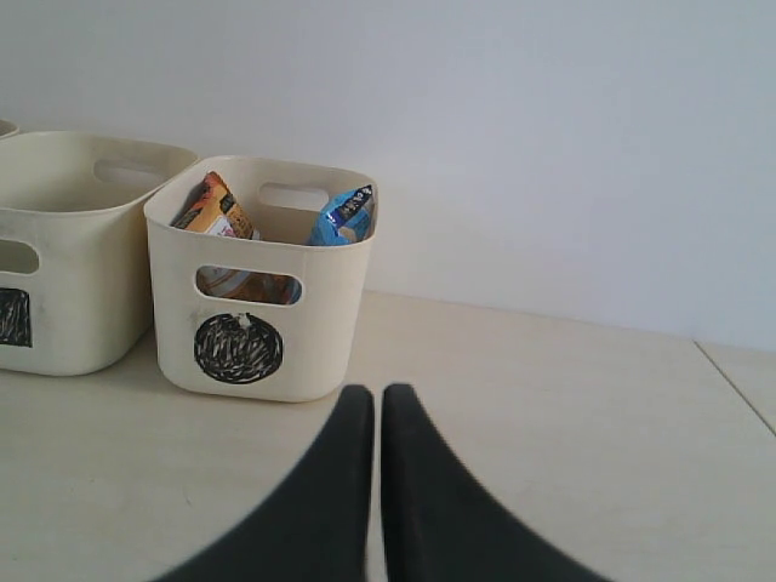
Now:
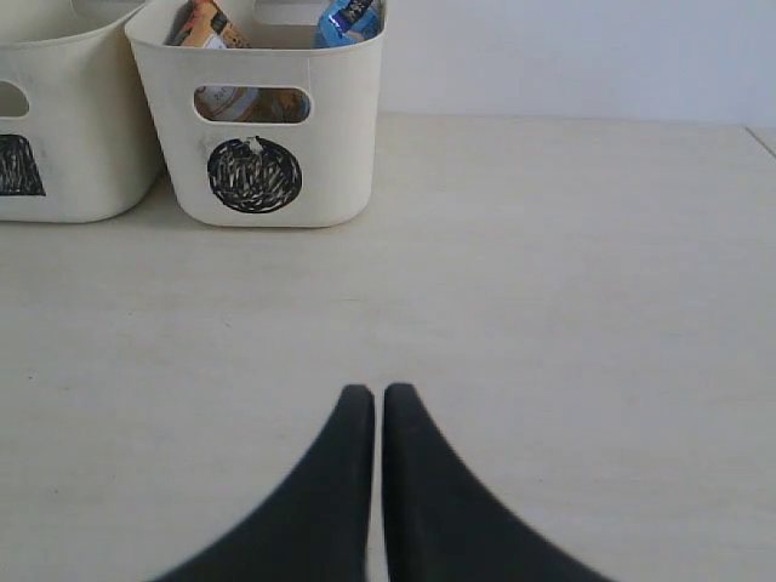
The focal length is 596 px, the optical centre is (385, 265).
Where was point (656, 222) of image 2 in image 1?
[612, 428]
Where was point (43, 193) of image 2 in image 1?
[29, 344]
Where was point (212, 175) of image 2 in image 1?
[198, 344]
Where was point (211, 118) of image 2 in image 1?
[208, 292]
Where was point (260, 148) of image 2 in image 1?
[248, 324]
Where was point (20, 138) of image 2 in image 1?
[22, 293]
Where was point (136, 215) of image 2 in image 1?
[114, 372]
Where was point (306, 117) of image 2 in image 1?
[296, 301]
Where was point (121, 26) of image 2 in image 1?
[141, 204]
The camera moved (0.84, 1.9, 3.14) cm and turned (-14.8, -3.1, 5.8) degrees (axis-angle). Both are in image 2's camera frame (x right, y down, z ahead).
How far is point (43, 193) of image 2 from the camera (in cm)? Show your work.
In image 1: (29, 344)
Lens distortion: small
With the camera's turn undone = (29, 344) rotated by (14.8, 3.1, -5.8) degrees = (76, 222)
Shift in x = 76 - 43 = 33 px
Pixels from centre = 76 - 385 = -309 px
Depth = (focal length · move right - pixels from centre · move ahead) / shift = (596 · 0.84 - (-309) · 3.14) / 33 = (500.64 - (-970.26)) / 33 = 1470.9 / 33 = 44.6 cm
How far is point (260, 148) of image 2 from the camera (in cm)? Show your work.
In image 1: (248, 324)
Lens distortion: small
With the camera's turn undone = (248, 324) rotated by (14.8, 3.1, -5.8) degrees = (280, 181)
Shift in y = 181 - 148 = 33 px
Pixels from centre = 181 - 265 = -84 px
Depth = (focal length · move down - pixels from centre · move ahead) / shift = (596 · 1.9 - (-84) · 3.14) / 33 = (1132.4 - (-263.76)) / 33 = 1396.16 / 33 = 42.3 cm
